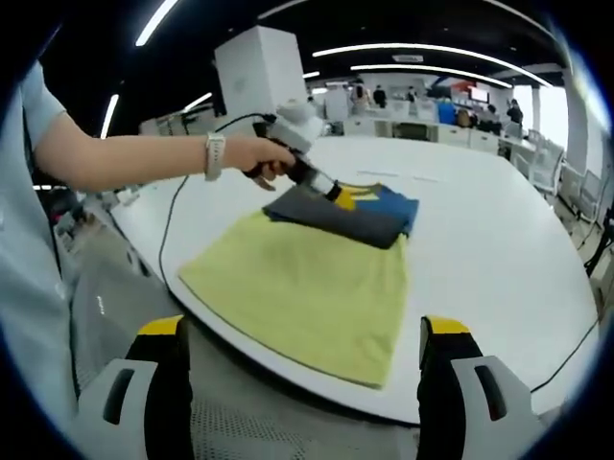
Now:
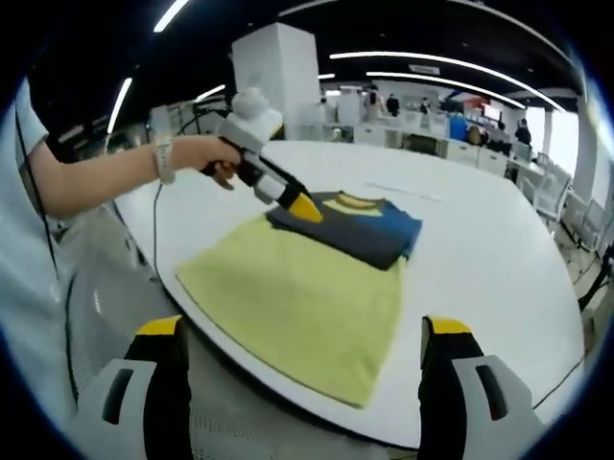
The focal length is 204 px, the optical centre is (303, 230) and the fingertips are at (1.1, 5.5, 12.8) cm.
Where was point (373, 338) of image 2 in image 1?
[382, 317]
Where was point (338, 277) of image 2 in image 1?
[340, 260]
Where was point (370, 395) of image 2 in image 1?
[386, 374]
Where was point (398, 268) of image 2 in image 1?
[399, 246]
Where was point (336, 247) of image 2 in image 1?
[336, 233]
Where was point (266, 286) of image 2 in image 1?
[269, 275]
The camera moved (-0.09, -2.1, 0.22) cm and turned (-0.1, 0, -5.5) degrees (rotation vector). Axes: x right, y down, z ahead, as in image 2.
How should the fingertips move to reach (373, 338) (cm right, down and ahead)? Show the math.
In image 1: (382, 317)
Lens distortion: too large to triangulate
Depth ≈ 21.2 cm
Right of the camera ≈ 8.6 cm
Down from the camera ≈ 13.2 cm
From the fingertips = (right, down, depth) − fingertips = (8.6, 13.2, 21.2) − (1.1, 5.5, 12.8) = (7.5, 7.7, 8.4) cm
Between the fingers? no
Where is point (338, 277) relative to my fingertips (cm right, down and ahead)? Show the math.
In image 1: (340, 260)
Lens distortion: small
Corrected for the turn = (340, 260) rotated by (0.1, 0, 5.5) degrees = (337, 263)
Shift in y = 263 − 277 = -14 px
Pixels from centre = 263 − 230 = 33 px
Depth = (focal length × move down − pixels from centre × move ahead) / shift = (204 × (-2.1) − 33 × 0.22) / (-14) = (-428.4 − 7.26) / (-14) = -435.66 / (-14) = 31.1 cm
Right of the camera ≈ 5.5 cm
Down from the camera ≈ 7.4 cm
From the fingertips = (right, down, depth) − fingertips = (5.5, 7.4, 31.1) − (1.1, 5.5, 12.8) = (4.4, 1.9, 18.3) cm
Between the fingers? no
